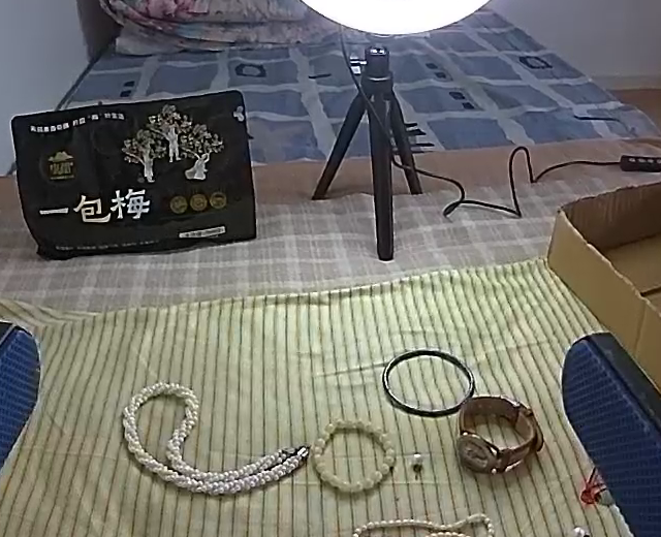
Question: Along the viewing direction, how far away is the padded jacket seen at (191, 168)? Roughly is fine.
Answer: no padded jacket in this image

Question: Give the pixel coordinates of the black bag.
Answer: (136, 190)

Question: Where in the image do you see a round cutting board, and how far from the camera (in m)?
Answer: not visible

